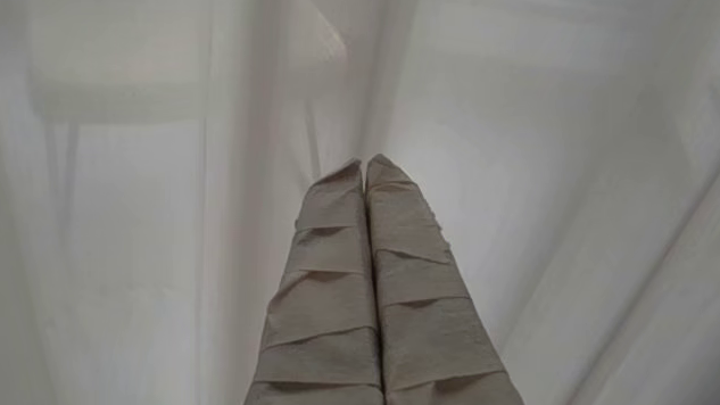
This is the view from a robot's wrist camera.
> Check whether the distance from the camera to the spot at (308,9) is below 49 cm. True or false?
True.
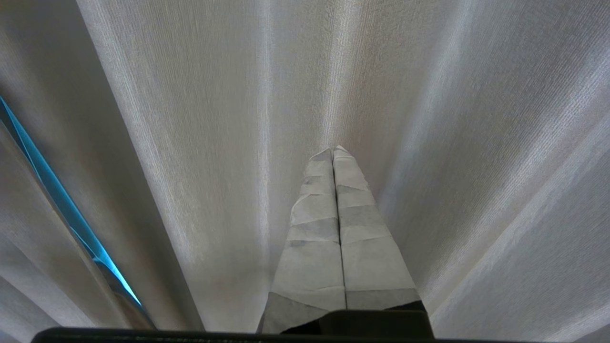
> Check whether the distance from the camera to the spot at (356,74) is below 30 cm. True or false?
False.
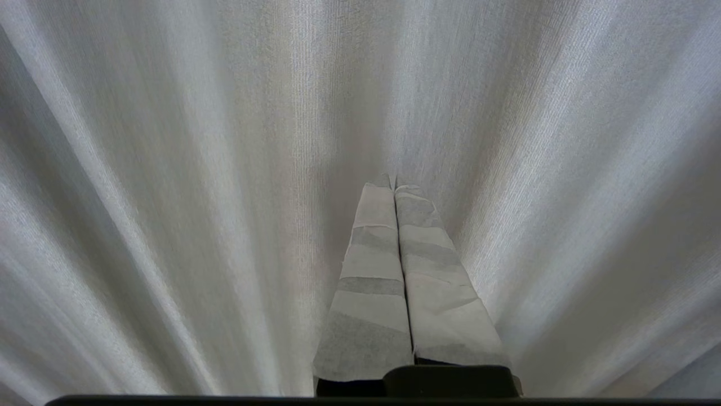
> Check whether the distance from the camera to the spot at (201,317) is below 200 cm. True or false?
True.
